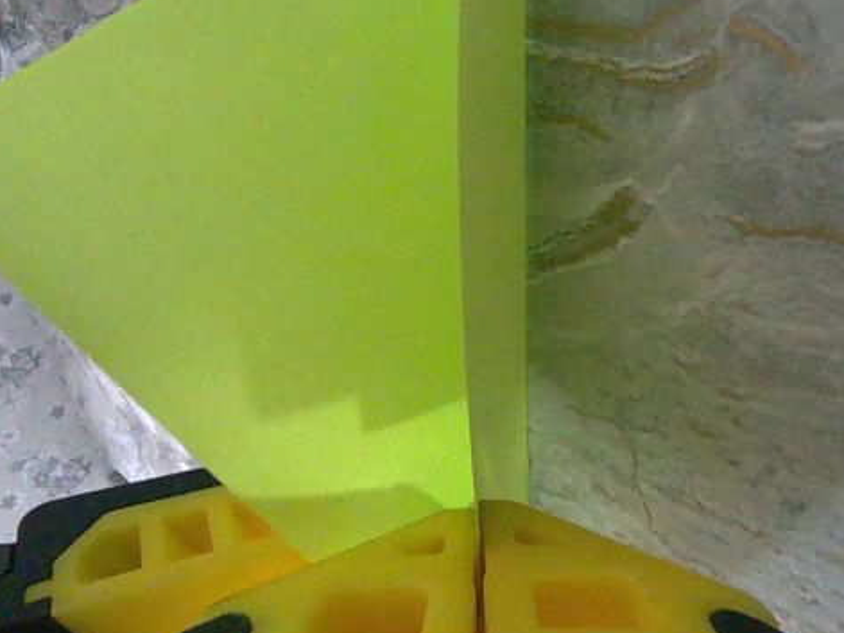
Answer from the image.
Quick check: fingertips to the lime-green paper near [230, 183], along the approach axis, how far in cm? Use a full sentence.
The fingertips would draw even with the lime-green paper near [230, 183] after a forward move of 1.3 centimeters.
vertical offset, wrist-cam image, gripper line to the lime-green paper near [230, 183]
Answer in cm. Use a full sentence.
In the tool frame, the up-or-down offset from the tool line to the lime-green paper near [230, 183] is 4.5 centimeters up.
